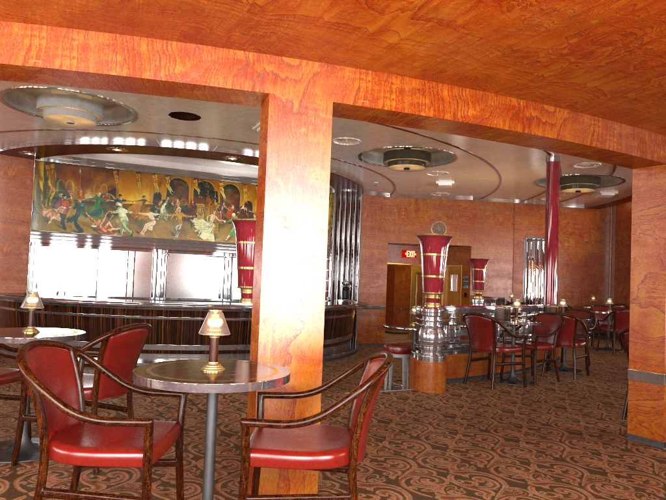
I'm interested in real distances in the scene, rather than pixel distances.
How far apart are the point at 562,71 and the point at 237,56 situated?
169 centimetres

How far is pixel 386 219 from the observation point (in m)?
13.9

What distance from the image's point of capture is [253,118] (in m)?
7.66

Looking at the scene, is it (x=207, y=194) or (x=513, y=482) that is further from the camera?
(x=207, y=194)

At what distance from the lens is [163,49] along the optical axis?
281 centimetres

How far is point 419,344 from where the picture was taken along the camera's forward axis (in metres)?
6.05

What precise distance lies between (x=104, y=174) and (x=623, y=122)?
32.7 ft

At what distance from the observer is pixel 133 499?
7.01ft

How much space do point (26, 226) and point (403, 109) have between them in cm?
973

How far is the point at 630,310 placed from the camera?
14.4 ft

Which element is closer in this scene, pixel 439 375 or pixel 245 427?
pixel 245 427

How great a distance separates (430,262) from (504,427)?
195 cm

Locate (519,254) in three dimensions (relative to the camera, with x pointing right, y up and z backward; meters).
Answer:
(4.53, 0.09, -14.02)

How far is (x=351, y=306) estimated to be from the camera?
1111 centimetres

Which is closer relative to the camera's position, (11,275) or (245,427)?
(245,427)

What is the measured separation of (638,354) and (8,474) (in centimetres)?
423

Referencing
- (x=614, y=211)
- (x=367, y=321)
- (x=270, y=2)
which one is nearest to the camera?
(x=270, y=2)

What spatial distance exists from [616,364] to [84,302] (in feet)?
27.0

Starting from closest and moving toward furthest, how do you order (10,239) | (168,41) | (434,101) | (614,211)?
(168,41)
(434,101)
(10,239)
(614,211)

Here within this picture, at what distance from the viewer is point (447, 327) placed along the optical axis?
6.63 meters

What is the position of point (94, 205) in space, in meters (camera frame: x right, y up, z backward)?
(-4.69, 1.03, -11.35)

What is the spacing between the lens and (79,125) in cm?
769

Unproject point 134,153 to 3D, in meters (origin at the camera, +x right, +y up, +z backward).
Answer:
(-3.40, 1.79, -9.88)
